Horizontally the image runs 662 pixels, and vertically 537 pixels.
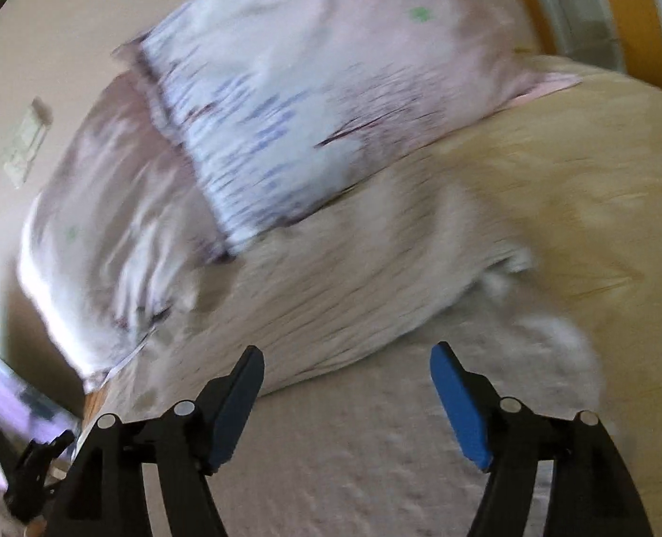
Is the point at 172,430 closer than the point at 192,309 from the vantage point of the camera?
Yes

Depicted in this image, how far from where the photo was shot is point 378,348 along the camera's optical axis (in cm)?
15.4

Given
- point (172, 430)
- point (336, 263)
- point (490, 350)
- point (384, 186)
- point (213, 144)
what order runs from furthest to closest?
point (213, 144) > point (384, 186) > point (336, 263) > point (490, 350) > point (172, 430)

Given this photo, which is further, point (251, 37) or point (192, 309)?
point (192, 309)

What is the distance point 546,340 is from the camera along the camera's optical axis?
96 millimetres

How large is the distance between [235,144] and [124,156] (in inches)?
6.76

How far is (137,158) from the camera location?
0.294m

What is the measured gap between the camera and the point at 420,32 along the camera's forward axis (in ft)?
0.635

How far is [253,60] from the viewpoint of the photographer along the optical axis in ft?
0.757

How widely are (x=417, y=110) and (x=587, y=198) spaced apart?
0.539ft

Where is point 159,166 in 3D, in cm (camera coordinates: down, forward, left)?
(-12.9, 30.8, 21.8)

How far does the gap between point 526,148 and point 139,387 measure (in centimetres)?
49.9

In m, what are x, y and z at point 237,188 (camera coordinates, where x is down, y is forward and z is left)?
(-0.082, 0.283, 0.096)

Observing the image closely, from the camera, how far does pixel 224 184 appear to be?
0.286 metres

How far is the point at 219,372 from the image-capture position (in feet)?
0.738

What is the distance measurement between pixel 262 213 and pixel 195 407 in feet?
0.775

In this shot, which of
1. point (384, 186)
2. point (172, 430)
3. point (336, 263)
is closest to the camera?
point (172, 430)

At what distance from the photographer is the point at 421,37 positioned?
0.640 feet

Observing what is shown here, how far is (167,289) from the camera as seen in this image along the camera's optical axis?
0.336m

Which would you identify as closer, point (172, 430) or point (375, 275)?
point (172, 430)

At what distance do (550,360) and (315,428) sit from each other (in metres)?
0.122

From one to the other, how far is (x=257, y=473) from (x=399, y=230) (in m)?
0.185

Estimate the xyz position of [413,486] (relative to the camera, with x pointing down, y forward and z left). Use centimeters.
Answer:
(9.1, 9.3, -3.3)
